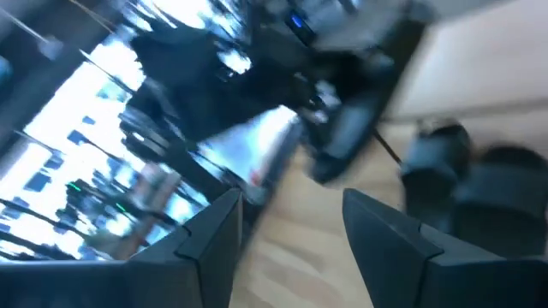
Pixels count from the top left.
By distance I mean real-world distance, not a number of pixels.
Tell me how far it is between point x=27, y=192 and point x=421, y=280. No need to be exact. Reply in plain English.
The distance is about 4.86 m.
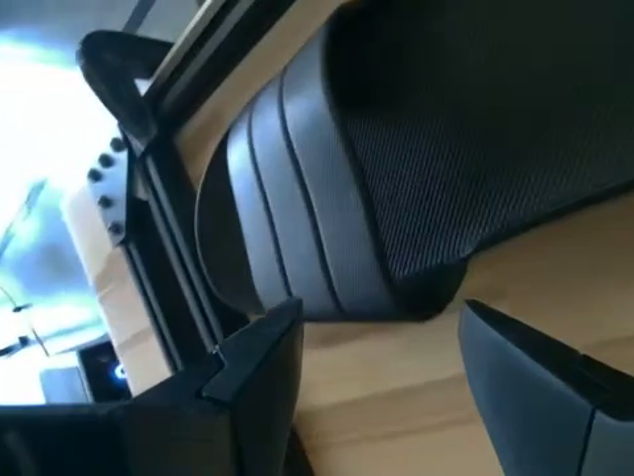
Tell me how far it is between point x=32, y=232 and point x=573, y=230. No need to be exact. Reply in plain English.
The distance is about 3.26 m.
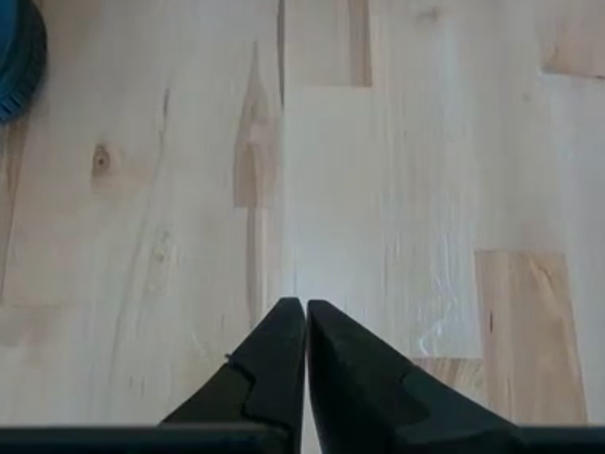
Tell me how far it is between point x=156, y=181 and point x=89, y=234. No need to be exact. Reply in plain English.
The distance is about 0.04 m.
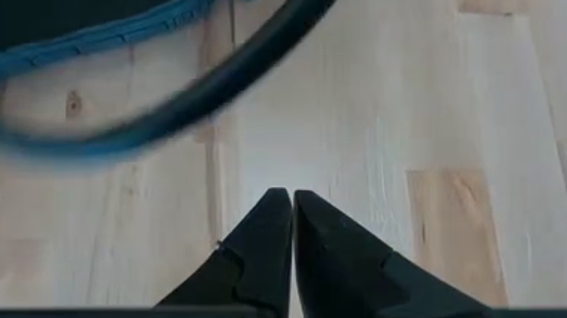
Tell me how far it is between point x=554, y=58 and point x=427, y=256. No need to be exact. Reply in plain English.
The distance is about 0.14 m.
